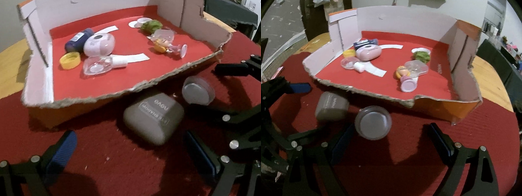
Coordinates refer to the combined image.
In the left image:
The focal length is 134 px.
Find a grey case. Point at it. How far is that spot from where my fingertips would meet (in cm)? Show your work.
Where the fingertips would meet: at (129, 128), depth ≈ 13.1 cm
Grey case: at (152, 118), depth ≈ 11.1 cm
Ahead = object depth - fingertip depth = 11.1 - 13.1 = -2.0 cm
Right of the fingertips ≈ 2.0 cm
Down from the fingertips ≈ -1.3 cm
Distance = √(ahead² + right² + down²) = √((-2.0)² + 2.0² + (-1.3)²) = 3.1 cm
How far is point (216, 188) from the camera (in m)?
0.04
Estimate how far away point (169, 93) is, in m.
0.15
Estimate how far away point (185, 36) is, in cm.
22.4
